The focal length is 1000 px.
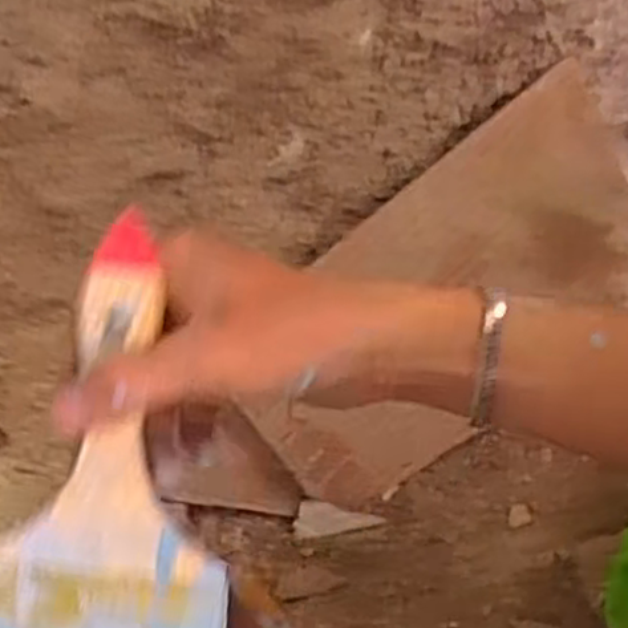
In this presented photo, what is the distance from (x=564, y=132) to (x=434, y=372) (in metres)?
0.559

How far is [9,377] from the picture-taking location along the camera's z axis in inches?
32.25

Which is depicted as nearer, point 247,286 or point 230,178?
point 247,286

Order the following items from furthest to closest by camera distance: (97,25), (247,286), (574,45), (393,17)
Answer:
1. (574,45)
2. (393,17)
3. (97,25)
4. (247,286)

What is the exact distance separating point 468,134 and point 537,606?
0.403 meters

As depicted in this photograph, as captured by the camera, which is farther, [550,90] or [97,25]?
[550,90]

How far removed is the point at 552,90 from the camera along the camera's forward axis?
87.3 centimetres

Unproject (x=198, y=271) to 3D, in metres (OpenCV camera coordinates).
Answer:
(-0.042, -0.015, 0.381)

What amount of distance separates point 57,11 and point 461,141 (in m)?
0.342

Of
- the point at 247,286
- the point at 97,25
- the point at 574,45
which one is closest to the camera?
the point at 247,286

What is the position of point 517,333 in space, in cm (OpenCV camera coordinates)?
(8.1, 0.8, 39.6)

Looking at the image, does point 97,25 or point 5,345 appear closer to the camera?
point 97,25

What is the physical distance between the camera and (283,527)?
2.792 ft

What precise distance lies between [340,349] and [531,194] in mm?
542

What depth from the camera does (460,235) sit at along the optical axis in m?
0.838

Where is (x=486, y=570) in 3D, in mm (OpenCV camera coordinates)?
(146, 218, 826)

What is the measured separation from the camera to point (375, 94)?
2.645ft

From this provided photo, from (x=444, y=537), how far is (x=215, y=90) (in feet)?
1.345

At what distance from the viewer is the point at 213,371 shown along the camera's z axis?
369 mm

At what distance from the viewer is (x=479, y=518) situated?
863 mm

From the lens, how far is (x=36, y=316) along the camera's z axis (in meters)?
0.801

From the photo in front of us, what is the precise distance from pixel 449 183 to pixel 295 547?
0.332 meters

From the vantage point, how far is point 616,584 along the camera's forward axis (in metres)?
0.681
